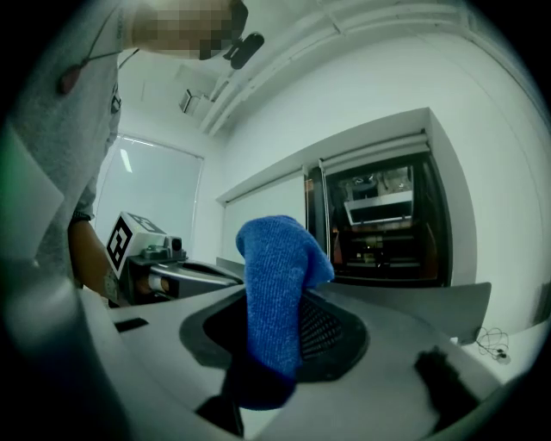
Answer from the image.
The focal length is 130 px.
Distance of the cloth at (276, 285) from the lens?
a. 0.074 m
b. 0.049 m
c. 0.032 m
a.
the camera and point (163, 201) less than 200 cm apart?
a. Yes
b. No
a.
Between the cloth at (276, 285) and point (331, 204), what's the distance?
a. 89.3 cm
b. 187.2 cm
a.
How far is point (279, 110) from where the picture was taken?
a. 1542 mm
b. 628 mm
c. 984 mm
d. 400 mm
c.
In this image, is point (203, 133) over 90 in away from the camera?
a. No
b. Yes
a.
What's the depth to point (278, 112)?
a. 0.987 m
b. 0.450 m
a.
